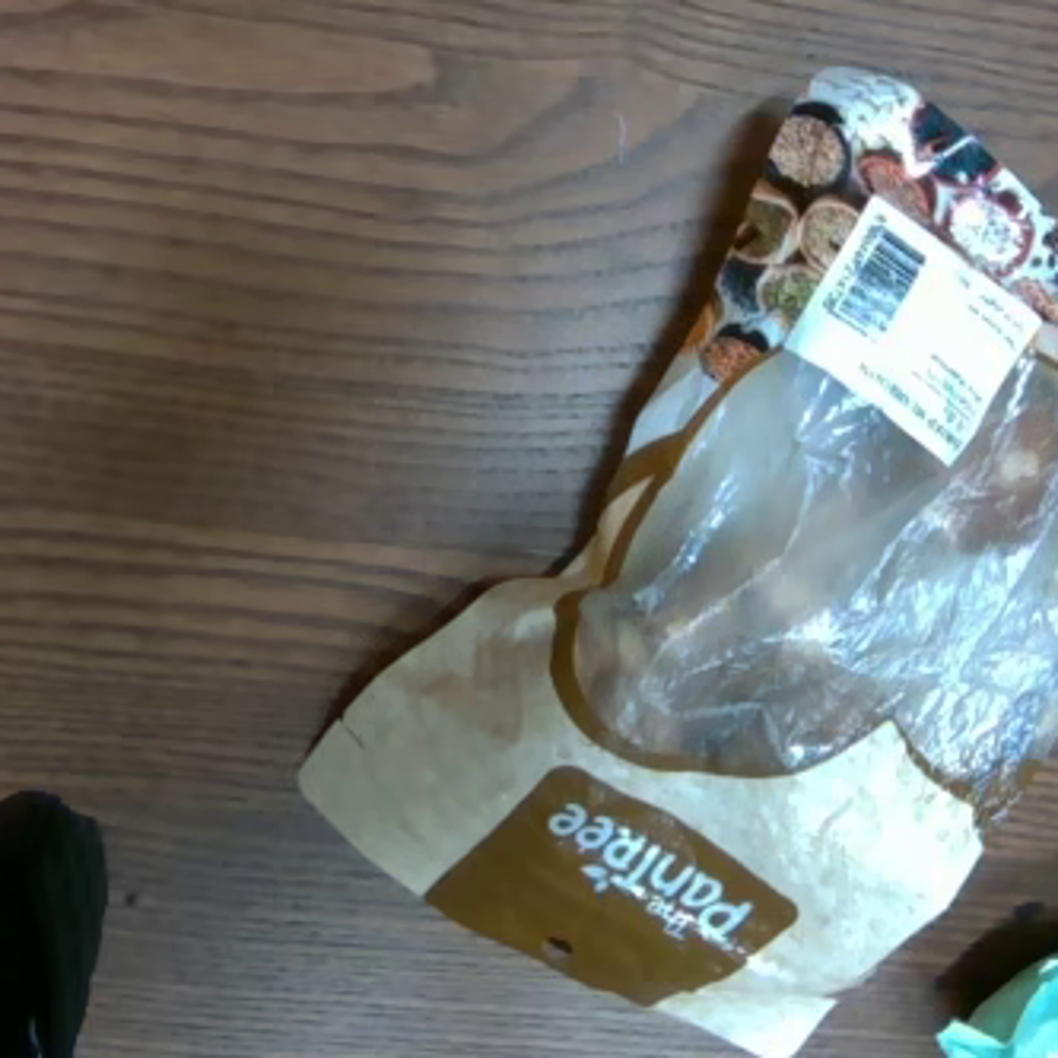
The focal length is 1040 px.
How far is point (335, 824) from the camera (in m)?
0.259
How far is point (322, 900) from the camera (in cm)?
26.5
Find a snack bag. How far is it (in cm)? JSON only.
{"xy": [681, 767], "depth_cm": 22.4}
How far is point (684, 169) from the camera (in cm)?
26.0
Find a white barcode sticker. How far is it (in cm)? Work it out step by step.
Location: (913, 328)
Endpoints: (829, 268), (996, 390)
Span in pixels = √((996 − 829)² + (390 − 268)²) = 207 px
Physical span ≈ 4.6 cm
Distance from the camera = focal length × physical span / span in pixels = 1040 × 4.6 / 207 = 23.1 cm
